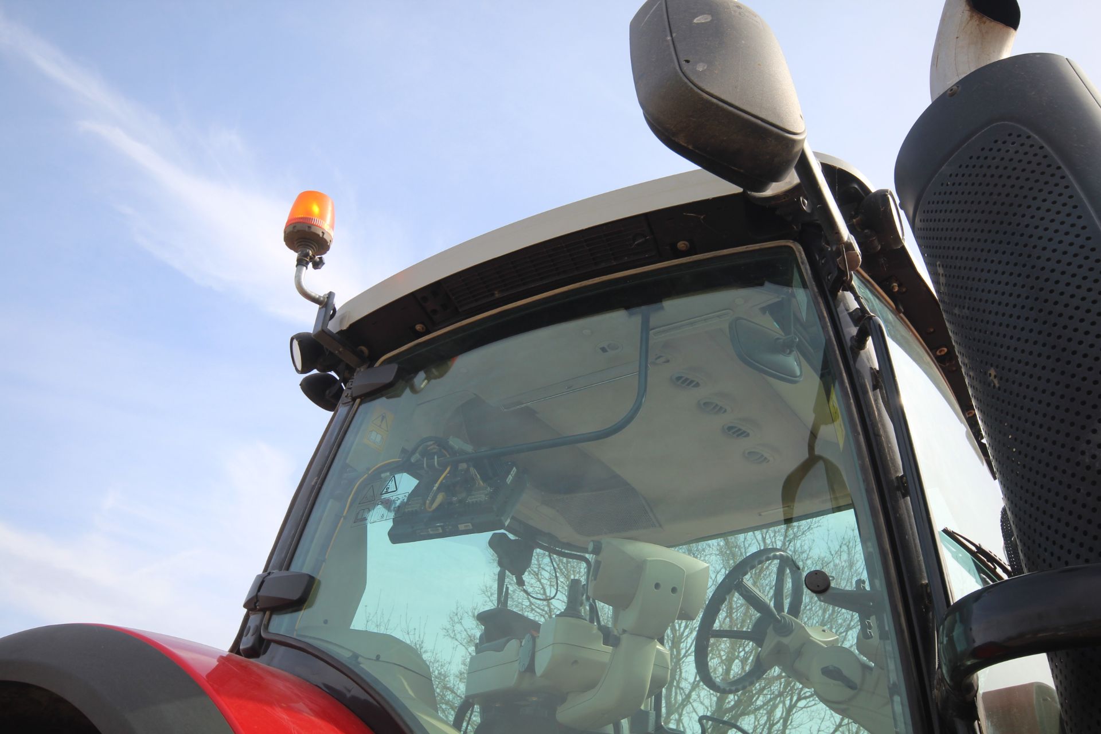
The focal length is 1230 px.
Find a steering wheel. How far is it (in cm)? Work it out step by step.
Location: (757, 605)
Edges: (707, 686), (785, 553)
Span in the image = √((785 - 707)² + (686 - 553)²) = 154 px
Real span ≈ 37.4 cm
Depth = focal length × real span / span in the image = 1230 × 37.4 / 154 = 298.7 cm
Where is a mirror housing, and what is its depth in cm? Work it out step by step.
Location: (765, 350)
Edges: (730, 325), (801, 375)
Span in the image = √((801 - 730)² + (375 - 325)²) = 87 px
Real span ≈ 24.1 cm
Depth = focal length × real span / span in the image = 1230 × 24.1 / 87 = 340.7 cm
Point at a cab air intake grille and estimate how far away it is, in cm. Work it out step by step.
Location: (555, 263)
Edges: (447, 294), (652, 237)
Span in the image = √((652 - 447)² + (294 - 237)²) = 213 px
Real span ≈ 63.3 cm
Depth = focal length × real span / span in the image = 1230 × 63.3 / 213 = 365.5 cm
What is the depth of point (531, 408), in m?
3.640
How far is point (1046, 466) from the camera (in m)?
2.332
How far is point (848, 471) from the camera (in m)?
2.983
